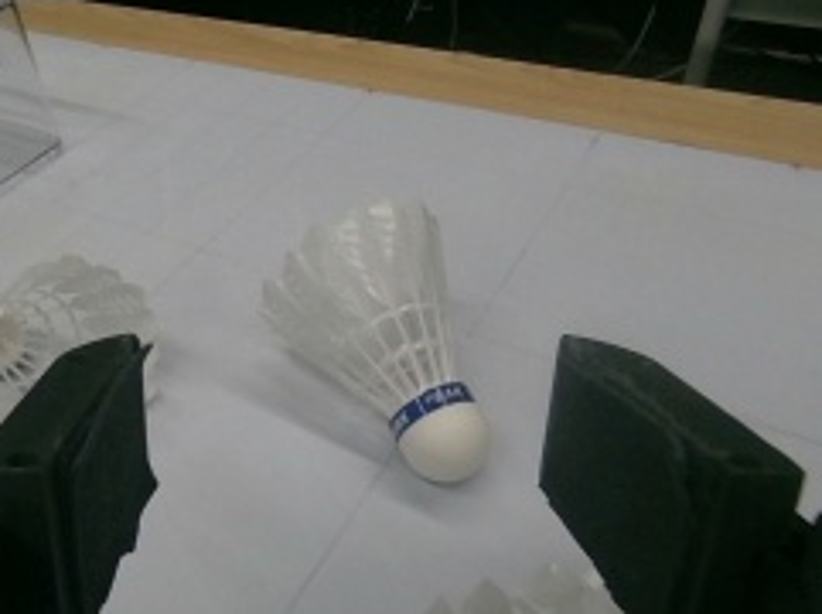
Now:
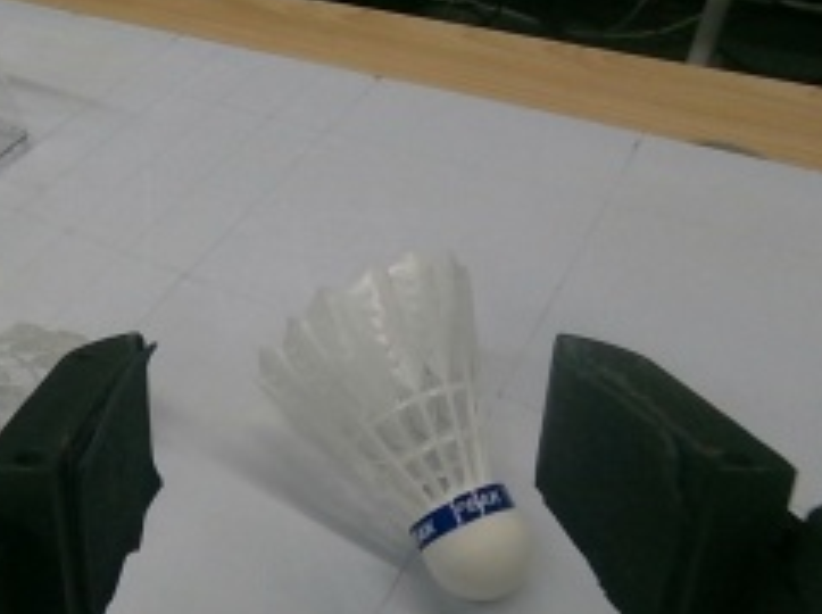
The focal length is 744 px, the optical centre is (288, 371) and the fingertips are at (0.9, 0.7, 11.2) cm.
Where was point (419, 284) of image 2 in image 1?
[395, 222]
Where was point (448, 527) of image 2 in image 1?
[418, 415]
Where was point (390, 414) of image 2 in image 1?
[370, 326]
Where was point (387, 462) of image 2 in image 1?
[368, 367]
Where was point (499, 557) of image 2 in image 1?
[462, 444]
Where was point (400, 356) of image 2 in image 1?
[378, 279]
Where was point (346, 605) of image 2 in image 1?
[335, 494]
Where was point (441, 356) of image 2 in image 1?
[412, 280]
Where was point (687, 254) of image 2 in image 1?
[635, 224]
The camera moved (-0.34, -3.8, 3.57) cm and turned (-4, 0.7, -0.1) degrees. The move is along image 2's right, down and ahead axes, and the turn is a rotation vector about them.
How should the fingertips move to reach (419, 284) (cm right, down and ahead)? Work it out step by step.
In image 1: (395, 222)
Lens distortion: small
Corrected for the turn = (395, 222) rotated by (4, -0.7, 0.1) degrees = (388, 168)
Disparity in y = 168 − 284 = -116 px
Pixels from centre = 168 − 371 = -203 px
Depth = (focal length × move down − pixels from centre × move ahead) ÷ disparity = (744 × (-3.8) − (-203) × 3.57) ÷ (-116) = (-2827.2 − (-724.71)) ÷ (-116) = -2102.49 ÷ (-116) = 18.1 cm
Right of the camera = (x − centre x) × depth ÷ focal length = (419 − 288) × 18.1 ÷ 744 = 3.2 cm
Down from the camera = (y − centre y) × depth ÷ focal length = (284 − 371) × 18.1 ÷ 744 = -2.1 cm
From the fingertips = (right, down, depth) − fingertips = (3.2, -2.1, 18.1) − (0.9, 0.7, 11.2) = (2.3, -2.8, 6.9) cm
Would closing now pinch that exact spot? no
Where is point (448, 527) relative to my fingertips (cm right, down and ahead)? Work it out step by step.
In image 1: (418, 415)
Lens distortion: small
Corrected for the turn = (418, 415) rotated by (4, -0.7, 0.1) degrees = (408, 363)
Disparity in y = 363 − 527 = -164 px
Pixels from centre = 363 − 371 = -8 px
Depth = (focal length × move down − pixels from centre × move ahead) ÷ disparity = (744 × (-3.8) − (-8) × 3.57) ÷ (-164) = (-2827.2 − (-28.56)) ÷ (-164) = -2798.64 ÷ (-164) = 17.1 cm
Right of the camera = (x − centre x) × depth ÷ focal length = (448 − 288) × 17.1 ÷ 744 = 3.7 cm
Down from the camera = (y − centre y) × depth ÷ focal length = (527 − 371) × 17.1 ÷ 744 = 3.6 cm
From the fingertips = (right, down, depth) − fingertips = (3.7, 3.6, 17.1) − (0.9, 0.7, 11.2) = (2.8, 2.9, 5.9) cm
Would closing now pinch that exact spot? no
